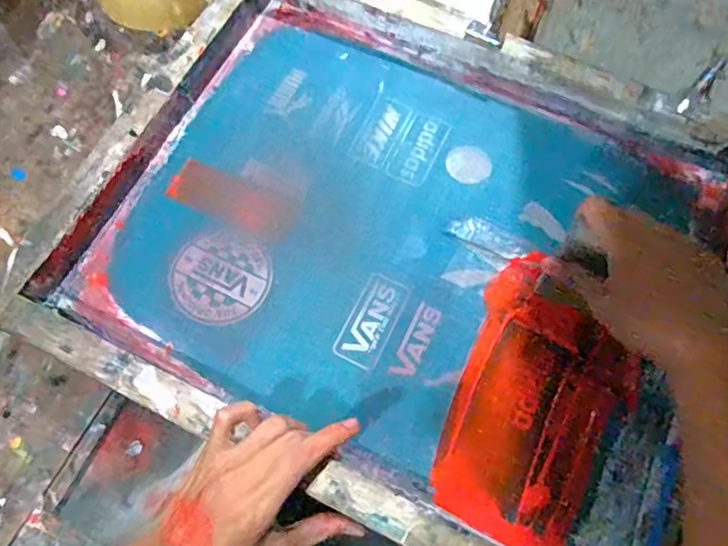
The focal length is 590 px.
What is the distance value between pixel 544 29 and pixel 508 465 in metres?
0.500

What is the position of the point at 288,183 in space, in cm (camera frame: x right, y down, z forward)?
(-7.1, -8.4, 54.3)

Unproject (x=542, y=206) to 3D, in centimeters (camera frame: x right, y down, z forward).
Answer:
(16.3, -6.2, 54.6)

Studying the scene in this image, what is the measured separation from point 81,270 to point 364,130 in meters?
0.286

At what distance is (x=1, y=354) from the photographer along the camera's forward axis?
0.477 metres

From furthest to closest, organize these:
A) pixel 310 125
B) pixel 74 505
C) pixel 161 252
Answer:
pixel 310 125
pixel 161 252
pixel 74 505

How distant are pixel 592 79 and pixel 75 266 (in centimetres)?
50.2

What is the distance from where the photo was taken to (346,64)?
59.8cm

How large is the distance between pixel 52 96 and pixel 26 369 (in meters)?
0.278

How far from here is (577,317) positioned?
50.3 cm

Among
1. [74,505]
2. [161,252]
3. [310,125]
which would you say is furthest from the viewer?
[310,125]

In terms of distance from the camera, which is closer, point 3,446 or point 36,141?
point 3,446

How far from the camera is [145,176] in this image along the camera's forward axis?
1.766 feet

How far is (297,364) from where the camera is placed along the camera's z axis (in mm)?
478

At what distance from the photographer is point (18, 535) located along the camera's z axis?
0.430m

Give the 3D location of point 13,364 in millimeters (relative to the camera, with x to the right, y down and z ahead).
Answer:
(-288, 75, 476)

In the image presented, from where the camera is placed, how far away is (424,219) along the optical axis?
0.533 metres

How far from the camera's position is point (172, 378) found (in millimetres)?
436

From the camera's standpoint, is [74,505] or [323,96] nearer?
[74,505]

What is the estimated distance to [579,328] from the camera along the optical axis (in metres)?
0.499

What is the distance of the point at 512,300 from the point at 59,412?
1.248 feet

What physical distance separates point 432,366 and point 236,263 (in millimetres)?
188

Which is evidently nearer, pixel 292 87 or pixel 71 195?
pixel 71 195
